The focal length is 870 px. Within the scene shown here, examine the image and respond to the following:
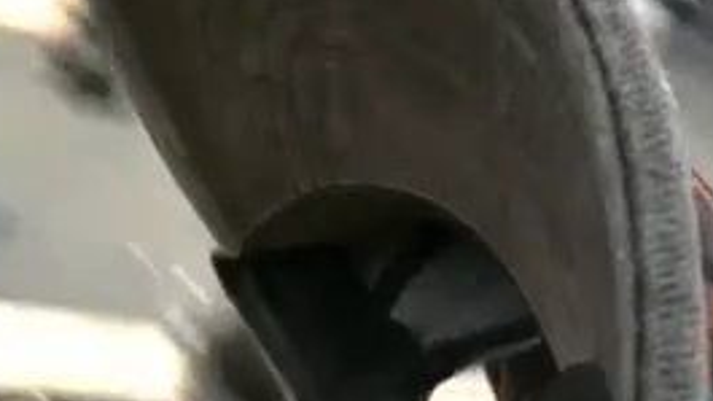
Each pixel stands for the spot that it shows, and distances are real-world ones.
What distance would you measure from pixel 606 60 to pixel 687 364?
29 mm

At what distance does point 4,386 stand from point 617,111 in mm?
769

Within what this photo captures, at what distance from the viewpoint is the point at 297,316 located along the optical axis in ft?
0.62

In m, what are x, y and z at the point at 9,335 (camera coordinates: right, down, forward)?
(-0.297, 0.120, 0.836)

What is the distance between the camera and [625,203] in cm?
7.3

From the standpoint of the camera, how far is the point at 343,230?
18.6cm

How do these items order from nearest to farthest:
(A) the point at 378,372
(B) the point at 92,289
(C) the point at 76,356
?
1. (A) the point at 378,372
2. (C) the point at 76,356
3. (B) the point at 92,289

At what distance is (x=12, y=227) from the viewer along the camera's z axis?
2.80 metres

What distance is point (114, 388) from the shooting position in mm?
791

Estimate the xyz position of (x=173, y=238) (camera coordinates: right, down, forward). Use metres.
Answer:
(-0.566, 0.127, 2.975)

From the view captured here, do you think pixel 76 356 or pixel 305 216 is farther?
pixel 76 356

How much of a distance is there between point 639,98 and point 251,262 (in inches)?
5.17

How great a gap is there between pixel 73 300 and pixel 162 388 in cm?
183.3

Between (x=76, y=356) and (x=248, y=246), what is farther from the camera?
(x=76, y=356)

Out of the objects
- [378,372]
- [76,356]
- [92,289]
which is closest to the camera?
[378,372]

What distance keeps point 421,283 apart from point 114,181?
3.15m

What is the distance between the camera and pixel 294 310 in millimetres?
189

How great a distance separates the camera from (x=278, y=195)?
0.599 ft

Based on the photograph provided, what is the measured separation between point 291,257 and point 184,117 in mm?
37

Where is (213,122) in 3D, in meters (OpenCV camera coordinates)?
(-0.026, -0.014, 0.176)

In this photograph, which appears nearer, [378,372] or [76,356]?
[378,372]

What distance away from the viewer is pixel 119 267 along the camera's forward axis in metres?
2.74

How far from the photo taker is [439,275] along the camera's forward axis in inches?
6.85
